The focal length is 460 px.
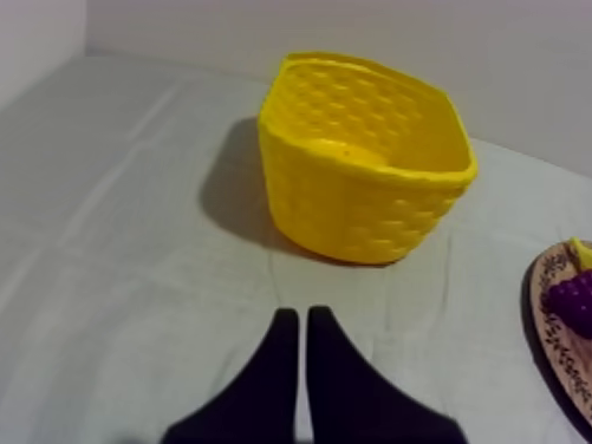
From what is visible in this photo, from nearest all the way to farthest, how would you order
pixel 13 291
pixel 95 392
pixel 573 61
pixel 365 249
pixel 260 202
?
pixel 95 392
pixel 13 291
pixel 365 249
pixel 260 202
pixel 573 61

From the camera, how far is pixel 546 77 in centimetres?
61.9

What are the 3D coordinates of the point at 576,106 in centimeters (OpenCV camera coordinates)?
(46.4, -19.2, 63.8)

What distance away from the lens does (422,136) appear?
1.681 ft

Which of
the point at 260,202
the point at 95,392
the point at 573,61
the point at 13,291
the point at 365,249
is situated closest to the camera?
the point at 95,392

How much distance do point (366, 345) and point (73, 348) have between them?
0.223 metres

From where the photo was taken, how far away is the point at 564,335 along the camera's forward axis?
37.9 centimetres

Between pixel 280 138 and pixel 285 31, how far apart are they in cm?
36.6

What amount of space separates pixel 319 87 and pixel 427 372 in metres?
0.341

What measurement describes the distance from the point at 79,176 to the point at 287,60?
9.93 inches

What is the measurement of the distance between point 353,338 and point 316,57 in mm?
319

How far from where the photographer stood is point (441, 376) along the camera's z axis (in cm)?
33.6

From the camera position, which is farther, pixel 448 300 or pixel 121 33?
pixel 121 33

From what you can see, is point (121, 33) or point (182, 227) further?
point (121, 33)

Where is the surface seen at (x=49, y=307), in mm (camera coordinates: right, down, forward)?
(-191, 66, 313)

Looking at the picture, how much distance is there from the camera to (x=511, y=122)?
0.674m

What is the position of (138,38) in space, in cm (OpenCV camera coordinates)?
(-24.6, -28.9, 64.6)

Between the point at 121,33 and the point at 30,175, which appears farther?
the point at 121,33

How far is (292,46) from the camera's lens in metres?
0.643

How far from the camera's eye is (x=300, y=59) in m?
0.487

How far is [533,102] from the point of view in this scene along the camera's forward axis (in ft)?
2.120

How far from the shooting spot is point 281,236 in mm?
430

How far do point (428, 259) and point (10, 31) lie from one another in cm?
58.1
